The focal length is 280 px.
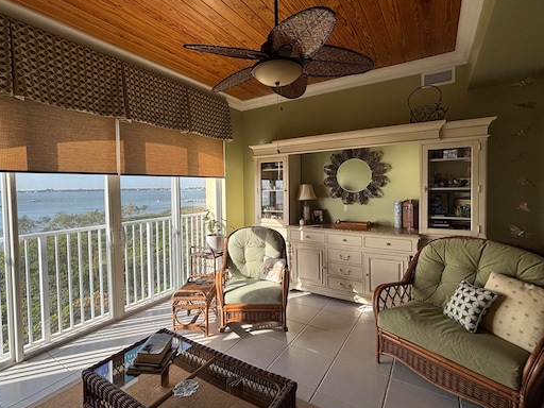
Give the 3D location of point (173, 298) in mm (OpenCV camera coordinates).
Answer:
(-990, 933, 2726)

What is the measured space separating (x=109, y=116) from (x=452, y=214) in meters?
3.48

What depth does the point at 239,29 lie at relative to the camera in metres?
2.33

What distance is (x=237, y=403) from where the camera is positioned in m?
1.45

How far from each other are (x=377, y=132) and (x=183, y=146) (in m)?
2.24

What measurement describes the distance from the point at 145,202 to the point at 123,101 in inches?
47.8

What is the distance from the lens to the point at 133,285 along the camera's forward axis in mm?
3289

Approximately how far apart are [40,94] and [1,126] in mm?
356

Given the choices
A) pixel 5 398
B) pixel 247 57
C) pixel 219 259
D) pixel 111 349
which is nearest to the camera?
pixel 247 57

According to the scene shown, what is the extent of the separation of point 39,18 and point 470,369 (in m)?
3.80

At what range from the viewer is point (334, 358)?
2.33 meters

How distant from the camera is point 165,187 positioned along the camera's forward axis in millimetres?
3490

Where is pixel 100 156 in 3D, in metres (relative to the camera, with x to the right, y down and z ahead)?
(-1.62, -0.45, 2.49)

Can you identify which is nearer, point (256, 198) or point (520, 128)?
point (520, 128)

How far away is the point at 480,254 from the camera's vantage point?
229 cm

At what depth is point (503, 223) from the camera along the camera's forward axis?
289 centimetres

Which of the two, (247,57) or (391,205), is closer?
(247,57)

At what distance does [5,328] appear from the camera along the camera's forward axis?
2246 millimetres

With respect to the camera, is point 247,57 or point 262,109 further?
point 262,109

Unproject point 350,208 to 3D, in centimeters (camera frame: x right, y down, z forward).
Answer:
(102, 5, 372)

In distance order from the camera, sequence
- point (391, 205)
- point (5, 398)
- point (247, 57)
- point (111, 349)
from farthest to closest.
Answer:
point (391, 205) → point (111, 349) → point (5, 398) → point (247, 57)

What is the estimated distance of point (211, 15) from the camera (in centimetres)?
212

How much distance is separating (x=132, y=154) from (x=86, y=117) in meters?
0.52
